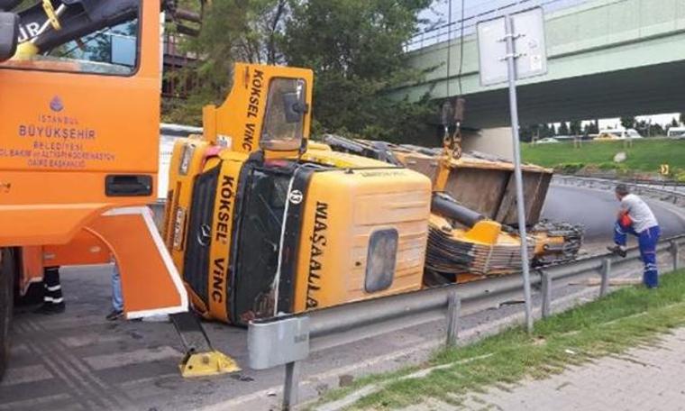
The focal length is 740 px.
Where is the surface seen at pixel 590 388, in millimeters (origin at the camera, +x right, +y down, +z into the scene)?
(1783, 1317, 5320)

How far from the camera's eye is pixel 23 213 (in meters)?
4.34

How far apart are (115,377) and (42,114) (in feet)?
8.08

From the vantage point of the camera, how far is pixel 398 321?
5.89 metres

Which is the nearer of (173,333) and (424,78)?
(173,333)

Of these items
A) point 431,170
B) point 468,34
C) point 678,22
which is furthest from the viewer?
point 468,34

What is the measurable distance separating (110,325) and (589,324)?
16.1ft

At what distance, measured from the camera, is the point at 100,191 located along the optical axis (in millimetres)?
4586

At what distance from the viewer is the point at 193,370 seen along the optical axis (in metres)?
5.89

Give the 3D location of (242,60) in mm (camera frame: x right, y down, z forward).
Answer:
(-3571, -5141, 26328)

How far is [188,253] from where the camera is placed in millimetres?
7516

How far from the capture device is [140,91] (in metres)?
4.67

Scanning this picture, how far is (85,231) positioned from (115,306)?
302 centimetres

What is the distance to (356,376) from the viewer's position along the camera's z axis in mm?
6020

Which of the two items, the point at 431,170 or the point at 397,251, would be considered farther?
the point at 431,170

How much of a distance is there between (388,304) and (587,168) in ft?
205

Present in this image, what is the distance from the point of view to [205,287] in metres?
7.39

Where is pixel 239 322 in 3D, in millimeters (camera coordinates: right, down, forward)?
(-1014, 1146, 7277)

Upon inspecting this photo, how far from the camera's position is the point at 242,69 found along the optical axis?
7723 millimetres

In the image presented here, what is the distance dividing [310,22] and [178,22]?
845 inches

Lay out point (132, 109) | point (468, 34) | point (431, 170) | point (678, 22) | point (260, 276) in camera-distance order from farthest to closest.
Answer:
1. point (468, 34)
2. point (678, 22)
3. point (431, 170)
4. point (260, 276)
5. point (132, 109)

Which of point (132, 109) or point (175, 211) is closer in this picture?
point (132, 109)

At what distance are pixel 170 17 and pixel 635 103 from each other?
27.0 m
